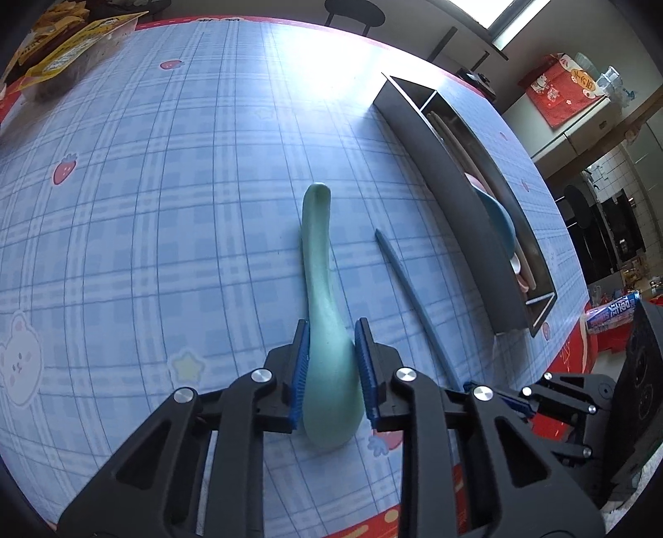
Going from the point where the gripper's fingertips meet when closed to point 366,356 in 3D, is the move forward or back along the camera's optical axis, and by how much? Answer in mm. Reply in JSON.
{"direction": "back", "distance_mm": 39}

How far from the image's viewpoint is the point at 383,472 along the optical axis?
4.49 inches

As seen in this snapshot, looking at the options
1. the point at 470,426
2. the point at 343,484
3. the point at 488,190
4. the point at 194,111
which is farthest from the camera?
the point at 488,190

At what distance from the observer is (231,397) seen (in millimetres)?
65

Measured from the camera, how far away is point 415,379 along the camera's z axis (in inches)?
2.98

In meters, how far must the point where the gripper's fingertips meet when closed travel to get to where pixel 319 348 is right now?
0.019

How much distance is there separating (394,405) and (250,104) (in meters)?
0.227

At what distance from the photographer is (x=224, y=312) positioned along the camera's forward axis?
0.119 m

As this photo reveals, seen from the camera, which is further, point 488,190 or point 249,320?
point 488,190

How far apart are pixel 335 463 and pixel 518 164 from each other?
1.842ft

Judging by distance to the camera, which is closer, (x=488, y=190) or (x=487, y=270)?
(x=487, y=270)

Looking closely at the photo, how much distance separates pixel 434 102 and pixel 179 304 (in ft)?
1.103

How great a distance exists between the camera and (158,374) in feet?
0.312

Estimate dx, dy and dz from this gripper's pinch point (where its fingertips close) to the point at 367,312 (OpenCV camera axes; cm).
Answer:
(2.2, -0.7, 1.8)

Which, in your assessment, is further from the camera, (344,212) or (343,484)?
(344,212)

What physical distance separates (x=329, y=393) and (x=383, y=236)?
106 millimetres

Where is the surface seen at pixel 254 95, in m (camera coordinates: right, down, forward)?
(-0.069, -0.151, 0.183)

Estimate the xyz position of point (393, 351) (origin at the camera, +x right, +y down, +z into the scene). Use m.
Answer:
(0.024, 0.034, 0.095)

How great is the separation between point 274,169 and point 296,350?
121 mm

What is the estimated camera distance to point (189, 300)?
0.114 meters

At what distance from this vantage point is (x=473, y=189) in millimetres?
174

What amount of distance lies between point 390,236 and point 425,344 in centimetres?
7.9

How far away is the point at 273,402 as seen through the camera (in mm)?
70

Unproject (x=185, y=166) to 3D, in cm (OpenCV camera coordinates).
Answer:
(-9.5, -6.5, 13.7)

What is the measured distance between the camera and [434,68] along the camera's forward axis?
16.92 inches

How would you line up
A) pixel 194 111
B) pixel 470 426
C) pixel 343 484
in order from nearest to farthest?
pixel 470 426 < pixel 343 484 < pixel 194 111

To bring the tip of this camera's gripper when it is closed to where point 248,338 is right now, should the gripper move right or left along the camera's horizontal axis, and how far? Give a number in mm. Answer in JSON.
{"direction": "left", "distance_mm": 41}
